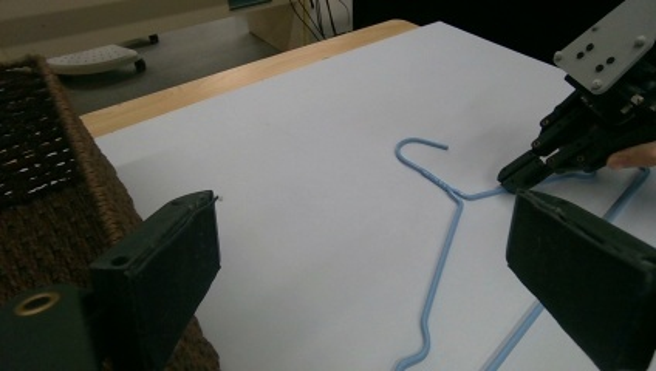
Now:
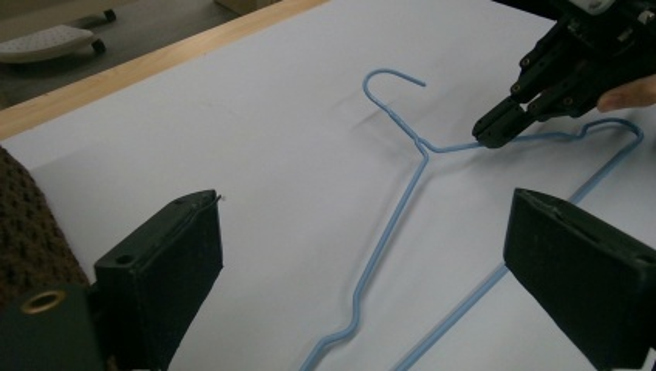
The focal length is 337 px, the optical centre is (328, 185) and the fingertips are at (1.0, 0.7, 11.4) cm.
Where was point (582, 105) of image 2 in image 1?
[593, 163]
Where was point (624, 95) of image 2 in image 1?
[629, 156]
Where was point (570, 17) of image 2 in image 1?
[581, 92]
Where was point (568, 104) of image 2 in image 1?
[580, 161]
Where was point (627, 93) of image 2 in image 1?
[631, 155]
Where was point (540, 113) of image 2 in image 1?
[557, 167]
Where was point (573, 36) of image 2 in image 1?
[585, 105]
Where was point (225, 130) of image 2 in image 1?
[283, 149]
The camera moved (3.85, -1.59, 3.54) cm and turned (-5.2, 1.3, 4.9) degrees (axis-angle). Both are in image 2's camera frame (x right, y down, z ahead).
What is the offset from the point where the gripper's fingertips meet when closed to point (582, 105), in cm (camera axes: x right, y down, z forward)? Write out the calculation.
In image 1: (593, 163)
Lens distortion: small
Corrected for the turn = (593, 163) rotated by (5.2, -1.3, -4.9) degrees = (580, 110)
Parallax in y = 110 - 105 = 5 px, too small to triangulate
Depth by eye ≈ 23.9 cm
Right of the camera ≈ 18.2 cm
Down from the camera ≈ -5.7 cm
Offset = (right, down, depth) - fingertips = (18.2, -5.7, 23.9) - (1.0, 0.7, 11.4) = (17.2, -6.4, 12.5) cm
Would the fingertips close on that exact spot? no
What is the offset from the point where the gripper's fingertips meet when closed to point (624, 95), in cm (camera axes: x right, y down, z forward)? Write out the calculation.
In image 1: (629, 156)
Lens distortion: small
Corrected for the turn = (629, 156) rotated by (5.2, -1.3, -4.9) degrees = (615, 100)
Parallax in x = 615 - 624 = -9 px, too small to triangulate
Depth by eye ≈ 22.5 cm
Right of the camera ≈ 20.0 cm
Down from the camera ≈ -6.1 cm
Offset = (right, down, depth) - fingertips = (20.0, -6.1, 22.5) - (1.0, 0.7, 11.4) = (19.0, -6.8, 11.1) cm
Would the fingertips close on that exact spot? no
